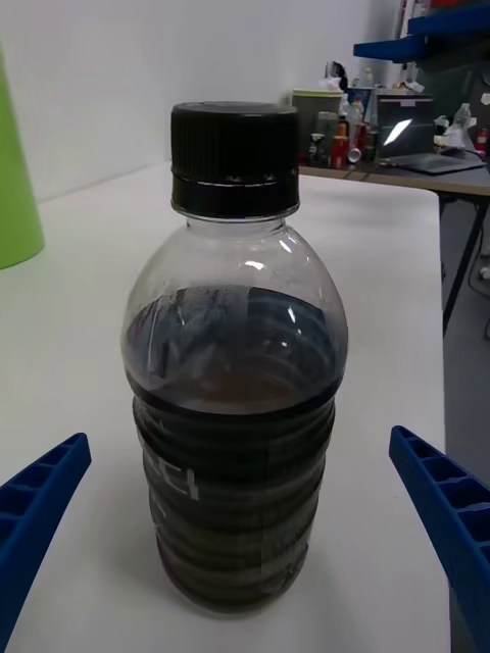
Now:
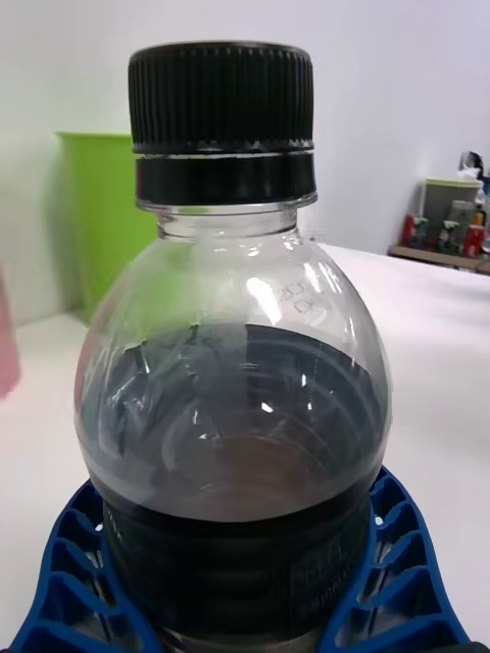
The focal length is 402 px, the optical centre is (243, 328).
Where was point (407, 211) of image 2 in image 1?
hidden
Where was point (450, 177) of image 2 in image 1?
[315, 87]
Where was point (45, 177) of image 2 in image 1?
out of view
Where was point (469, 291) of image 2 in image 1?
[325, 195]
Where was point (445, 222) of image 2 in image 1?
[313, 135]
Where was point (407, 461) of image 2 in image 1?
hidden
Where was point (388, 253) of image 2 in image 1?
hidden
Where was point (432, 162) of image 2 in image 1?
[296, 71]
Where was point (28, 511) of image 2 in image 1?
out of view
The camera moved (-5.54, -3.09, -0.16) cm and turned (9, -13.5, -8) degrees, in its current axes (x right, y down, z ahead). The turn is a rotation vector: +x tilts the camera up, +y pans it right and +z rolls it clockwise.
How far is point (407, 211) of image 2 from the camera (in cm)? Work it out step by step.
Match in image 1: hidden, so can't triangulate
Depth ≈ 156.4 cm
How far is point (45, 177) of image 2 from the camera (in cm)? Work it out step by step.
Match in image 1: out of view, so can't triangulate
Depth ≈ 46.9 cm
